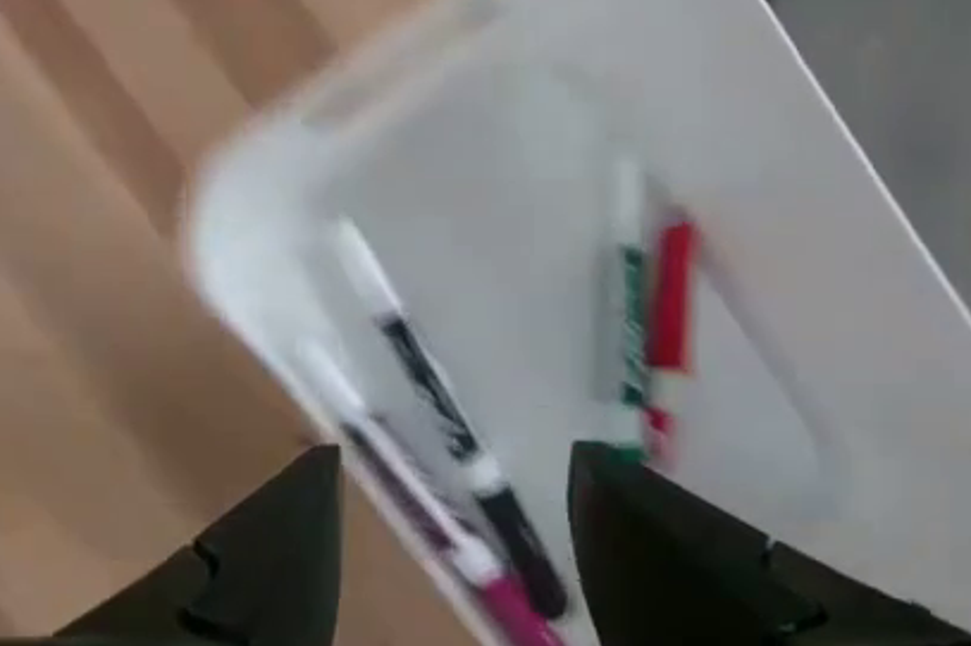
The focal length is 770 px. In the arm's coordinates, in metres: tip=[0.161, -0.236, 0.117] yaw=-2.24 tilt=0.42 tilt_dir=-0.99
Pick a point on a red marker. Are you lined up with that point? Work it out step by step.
Red marker: at (671, 303)
Where the gripper would land: (367, 417)
Offset right in the image ≈ 0.091 m
Offset up in the image ≈ 0.035 m
Image right, in the arm's axes = (cos(yaw), sin(yaw)) = (cos(-2.24), sin(-2.24)) = (-0.620, -0.784)
Image up, in the arm's axes = (-sin(yaw), cos(yaw)) = (0.784, -0.620)
Move = offset right · image right + offset up · image up = 0.091 · (-0.620, -0.784) + 0.035 · (0.784, -0.620) = (-0.029, -0.093) m
New position = tip + move = (0.161, -0.236) + (-0.029, -0.093) = (0.132, -0.329) m
Distance to move = √((-0.029)² + (-0.093)²) = 0.097 m
Lined up (within 0.02 m)? 0.097 ≥ 0.02, so no
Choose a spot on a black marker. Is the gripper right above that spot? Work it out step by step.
Black marker: at (413, 377)
Where the gripper would land: (367, 417)
Offset right in the image ≈ 0.014 m
Offset up in the image ≈ 0.013 m
Image right, in the arm's axes = (cos(yaw), sin(yaw)) = (cos(-2.24), sin(-2.24)) = (-0.620, -0.784)
Image up, in the arm's axes = (-sin(yaw), cos(yaw)) = (0.784, -0.620)
Move = offset right · image right + offset up · image up = 0.014 · (-0.620, -0.784) + 0.013 · (0.784, -0.620) = (0.002, -0.019) m
New position = tip + move = (0.161, -0.236) + (0.002, -0.019) = (0.163, -0.255) m
Distance to move = √(0.002² + (-0.019)²) = 0.019 m
Lined up (within 0.02 m)? 0.019 < 0.02, so yes
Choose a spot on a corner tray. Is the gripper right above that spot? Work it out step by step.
Corner tray: at (855, 246)
Where the gripper would land: (367, 417)
Offset right in the image ≈ 0.114 m
Offset up in the image ≈ 0.046 m
Image right, in the arm's axes = (cos(yaw), sin(yaw)) = (cos(-2.24), sin(-2.24)) = (-0.620, -0.784)
Image up, in the arm's axes = (-sin(yaw), cos(yaw)) = (0.784, -0.620)
Move = offset right · image right + offset up · image up = 0.114 · (-0.620, -0.784) + 0.046 · (0.784, -0.620) = (-0.035, -0.118) m
New position = tip + move = (0.161, -0.236) + (-0.035, -0.118) = (0.126, -0.354) m
Distance to move = √((-0.035)² + (-0.118)²) = 0.123 m
Lined up (within 0.02 m)? 0.123 ≥ 0.02, so no
